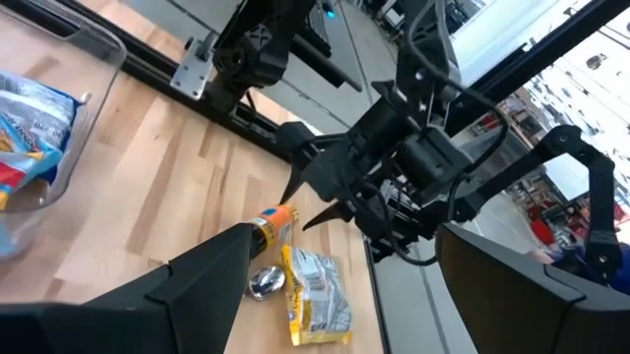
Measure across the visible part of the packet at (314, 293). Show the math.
Actual size ≈ 8.2 cm
Endpoints: (286, 297), (343, 290)
Apparent size = √((343 - 286)² + (297 - 290)²) = 57 px
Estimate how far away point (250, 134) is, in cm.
58.2
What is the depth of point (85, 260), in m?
0.308
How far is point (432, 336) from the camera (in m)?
2.087
